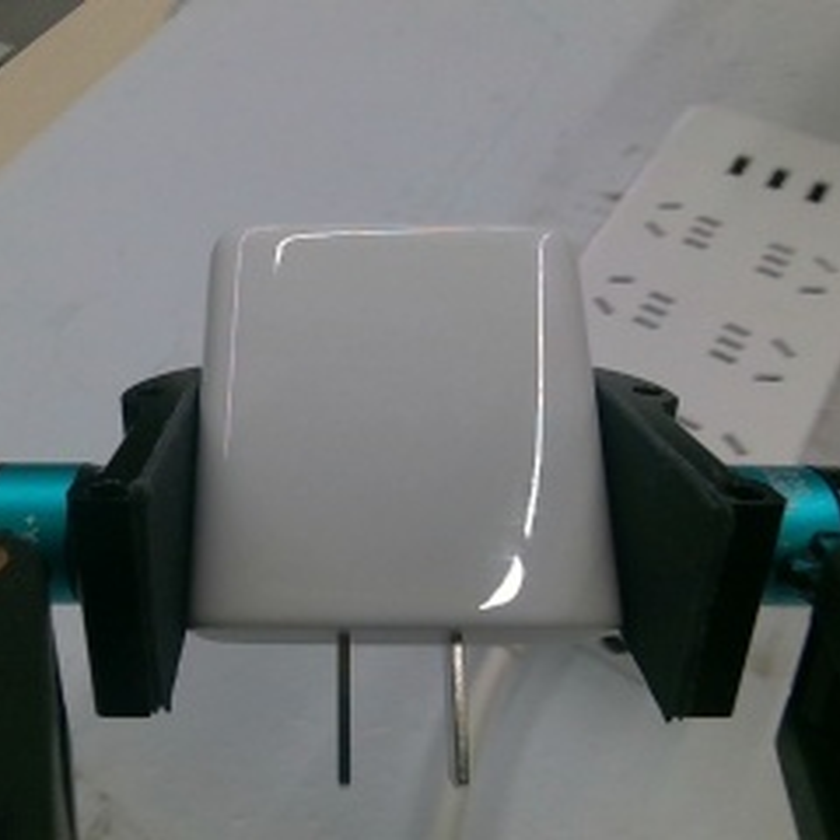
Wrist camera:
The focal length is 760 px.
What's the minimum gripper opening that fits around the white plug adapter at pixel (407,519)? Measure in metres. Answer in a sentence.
For the white plug adapter at pixel (407,519), the width is 0.048 m.
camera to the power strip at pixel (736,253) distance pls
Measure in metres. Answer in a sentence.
The power strip at pixel (736,253) lies at roughly 0.258 m from the camera.
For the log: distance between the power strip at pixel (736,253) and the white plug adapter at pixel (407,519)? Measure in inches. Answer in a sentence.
Between the power strip at pixel (736,253) and the white plug adapter at pixel (407,519), the distance is 8.9 in.
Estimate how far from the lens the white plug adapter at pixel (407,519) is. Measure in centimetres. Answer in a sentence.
The distance between the lens and the white plug adapter at pixel (407,519) is 8.8 cm.
